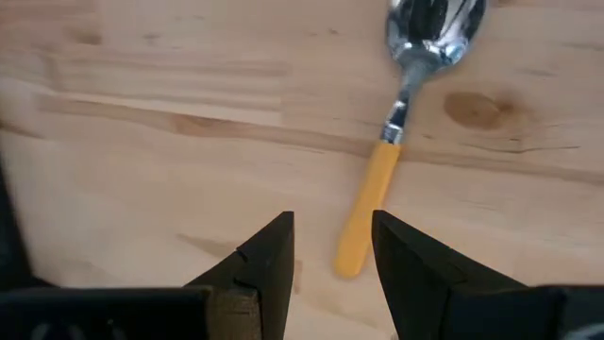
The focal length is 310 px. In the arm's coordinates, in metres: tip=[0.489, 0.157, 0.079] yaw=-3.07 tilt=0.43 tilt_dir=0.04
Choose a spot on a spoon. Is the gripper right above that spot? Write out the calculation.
Spoon: pixel (394, 132)
Going straight down, the gripper lands at: (382, 161)
Offset right in the picture ≈ 0.005 m
Offset up in the picture ≈ 0.018 m
Picture right, in the arm's axes = (cos(yaw), sin(yaw)) = (cos(-3.07), sin(-3.07)) = (-0.997, -0.072)
Picture up, in the arm's axes = (-sin(yaw), cos(yaw)) = (0.072, -0.997)
Move = offset right × picture right + offset up × picture up = 0.005 × (-0.997, -0.072) + 0.018 × (0.072, -0.997) = (-0.004, -0.018) m
Target = tip + move = (0.489, 0.157) + (-0.004, -0.018) = (0.485, 0.139) m
Length of the move = √((-0.004)² + (-0.018)²) = 0.018 m
Lined up (within 0.02 m)? 0.018 < 0.02, so yes
